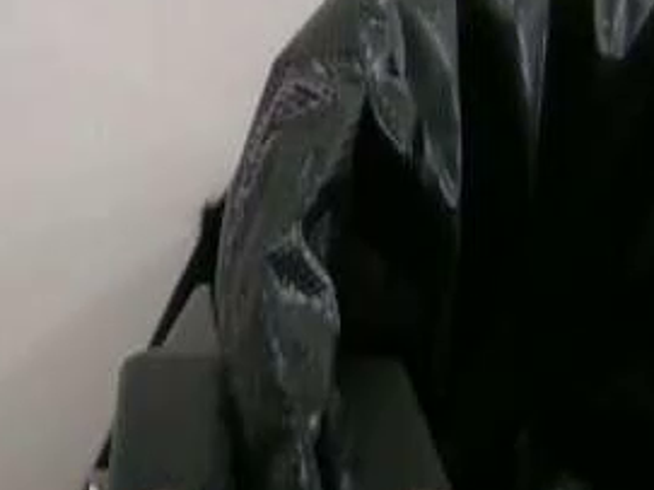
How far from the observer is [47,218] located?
0.335 m

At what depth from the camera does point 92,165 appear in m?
0.337

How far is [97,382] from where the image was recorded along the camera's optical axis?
0.371m

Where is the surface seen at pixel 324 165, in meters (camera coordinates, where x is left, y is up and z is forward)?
(0.001, 0.008, 0.113)

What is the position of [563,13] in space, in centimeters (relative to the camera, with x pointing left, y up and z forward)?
(-4.5, 3.3, 16.6)

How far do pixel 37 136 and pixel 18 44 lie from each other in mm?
30

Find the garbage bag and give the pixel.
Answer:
(549, 237)

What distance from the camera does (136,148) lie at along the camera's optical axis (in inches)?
13.53

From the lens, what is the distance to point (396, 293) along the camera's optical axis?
0.141 meters

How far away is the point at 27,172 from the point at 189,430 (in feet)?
0.824

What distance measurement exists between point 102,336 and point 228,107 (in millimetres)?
101

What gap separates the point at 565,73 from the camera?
170 mm

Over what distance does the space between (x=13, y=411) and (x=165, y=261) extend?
0.092 meters

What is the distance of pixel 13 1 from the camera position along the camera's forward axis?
0.303m

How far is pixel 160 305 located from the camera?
0.372 metres
